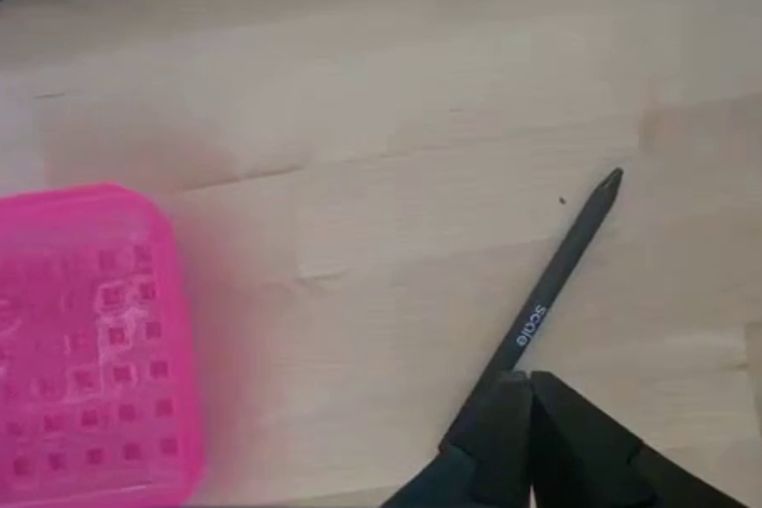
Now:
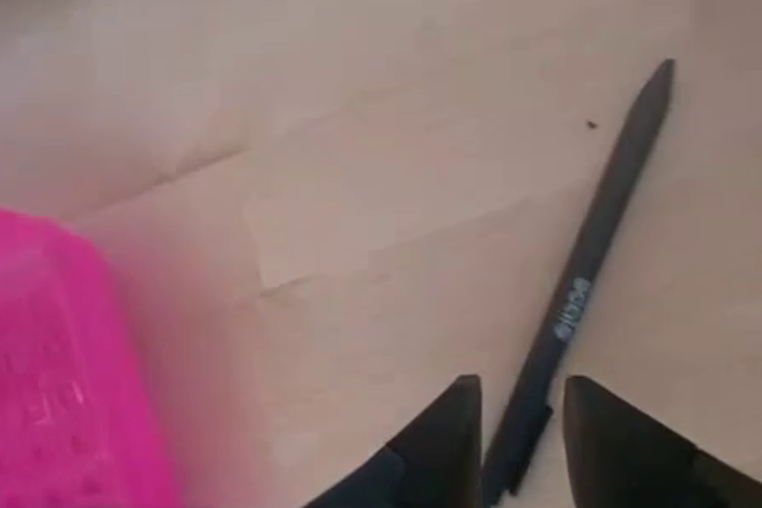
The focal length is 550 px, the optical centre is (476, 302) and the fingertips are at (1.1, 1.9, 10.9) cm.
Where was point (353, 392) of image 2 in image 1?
[360, 366]
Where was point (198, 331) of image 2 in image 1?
[239, 301]
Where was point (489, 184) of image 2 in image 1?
[484, 228]
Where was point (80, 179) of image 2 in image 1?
[159, 167]
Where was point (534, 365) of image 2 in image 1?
[497, 362]
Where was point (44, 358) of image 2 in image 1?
[124, 305]
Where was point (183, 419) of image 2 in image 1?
[215, 368]
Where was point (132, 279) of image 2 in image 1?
[190, 252]
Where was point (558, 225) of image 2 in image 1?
[529, 265]
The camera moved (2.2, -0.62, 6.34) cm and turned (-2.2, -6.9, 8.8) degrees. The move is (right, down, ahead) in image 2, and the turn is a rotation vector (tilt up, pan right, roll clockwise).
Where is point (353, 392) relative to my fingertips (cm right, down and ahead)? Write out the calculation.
Same point in image 1: (360, 366)
Lens distortion: small
Corrected for the turn = (360, 366) rotated by (2.2, 6.9, -8.8) degrees = (437, 355)
Parallax in x = 437 - 353 = 84 px
Pixels from centre = 437 - 476 = -39 px
Depth = (focal length · move right - pixels from centre · move ahead) / parallax = (550 · 2.2 - (-39) · 6.34) / 84 = (1210 - (-247.26)) / 84 = 1457.26 / 84 = 17.3 cm
Right of the camera = (x - centre x) · depth / focal length = (353 - 476) · 17.3 / 550 = -3.9 cm
Down from the camera = (y - centre y) · depth / focal length = (392 - 302) · 17.3 / 550 = 2.8 cm
Offset = (right, down, depth) - fingertips = (-3.9, 2.8, 17.3) - (1.1, 1.9, 10.9) = (-5.0, 0.9, 6.4) cm
Would the fingertips close on that exact spot? no
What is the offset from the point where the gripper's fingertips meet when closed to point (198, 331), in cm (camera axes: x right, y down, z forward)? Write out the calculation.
Same point in image 1: (239, 301)
Lens distortion: small
Corrected for the turn = (239, 301) rotated by (2.2, 6.9, -8.8) degrees = (315, 310)
Parallax in x = 315 - 198 = 117 px
Pixels from centre = 315 - 476 = -161 px
Depth = (focal length · move right - pixels from centre · move ahead) / parallax = (550 · 2.2 - (-161) · 6.34) / 117 = (1210 - (-1020.74)) / 117 = 2230.74 / 117 = 19.1 cm
Right of the camera = (x - centre x) · depth / focal length = (198 - 476) · 19.1 / 550 = -9.7 cm
Down from the camera = (y - centre y) · depth / focal length = (331 - 302) · 19.1 / 550 = 1.0 cm
Offset = (right, down, depth) - fingertips = (-9.7, 1.0, 19.1) - (1.1, 1.9, 10.9) = (-10.8, -0.9, 8.2) cm
Would the fingertips close on that exact spot? no
